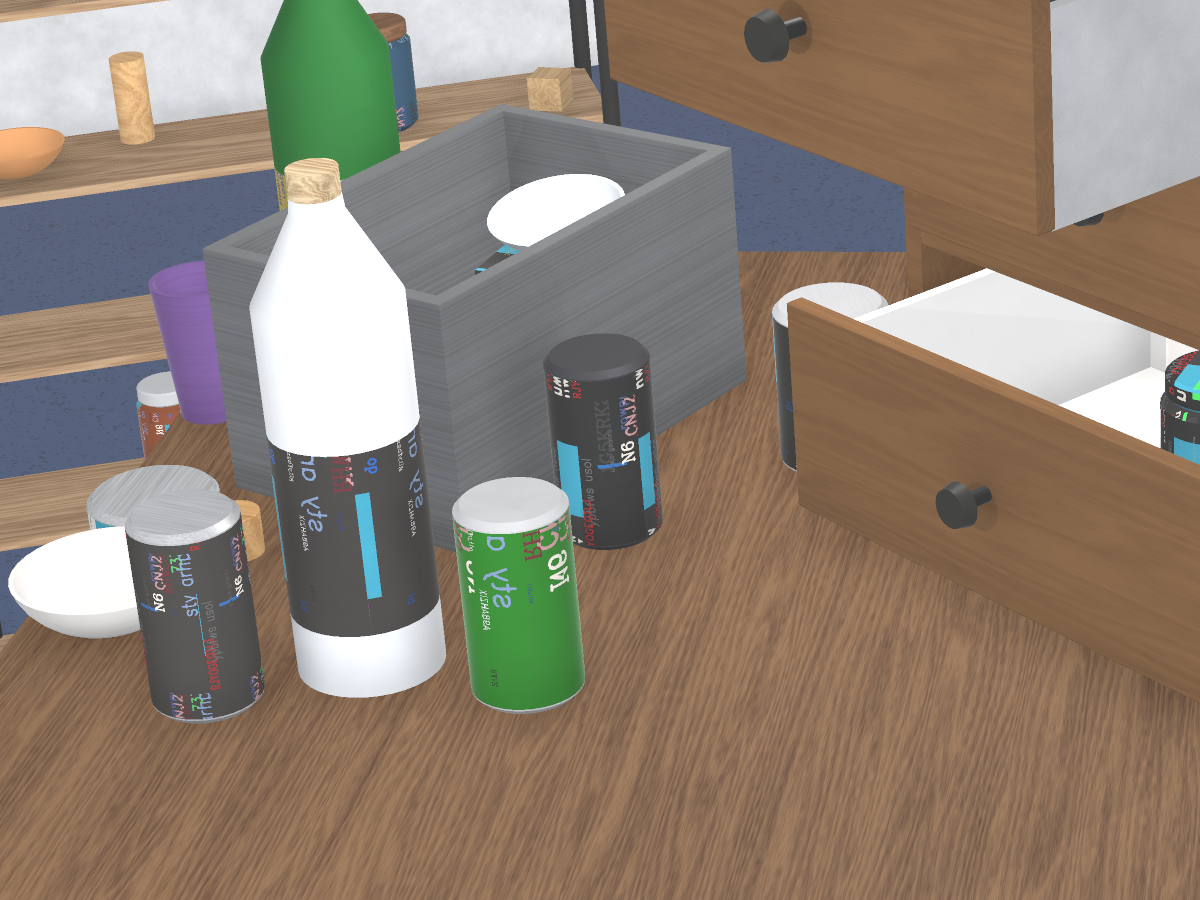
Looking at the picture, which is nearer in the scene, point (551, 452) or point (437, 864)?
point (437, 864)

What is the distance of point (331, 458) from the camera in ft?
6.124

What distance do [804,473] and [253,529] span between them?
0.348 m

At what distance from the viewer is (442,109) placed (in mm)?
3314

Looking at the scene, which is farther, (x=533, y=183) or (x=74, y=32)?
(x=74, y=32)

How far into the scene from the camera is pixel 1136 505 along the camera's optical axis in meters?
1.810

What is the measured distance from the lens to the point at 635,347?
2053 mm

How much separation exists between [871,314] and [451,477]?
0.279 meters

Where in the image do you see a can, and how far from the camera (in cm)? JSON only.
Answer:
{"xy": [519, 594], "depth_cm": 186.3}

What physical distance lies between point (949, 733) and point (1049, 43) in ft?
1.422

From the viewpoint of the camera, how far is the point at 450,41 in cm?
505.3

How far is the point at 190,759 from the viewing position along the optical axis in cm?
188.3

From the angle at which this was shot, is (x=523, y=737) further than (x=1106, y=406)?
No

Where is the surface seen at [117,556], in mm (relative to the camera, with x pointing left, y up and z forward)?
(302, -67, 2084)

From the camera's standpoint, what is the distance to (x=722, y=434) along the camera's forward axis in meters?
2.217

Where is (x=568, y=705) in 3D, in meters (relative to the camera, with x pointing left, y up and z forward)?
(0.018, -0.146, 1.905)

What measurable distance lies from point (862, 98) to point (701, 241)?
0.521 m

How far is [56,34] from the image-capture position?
194.25 inches
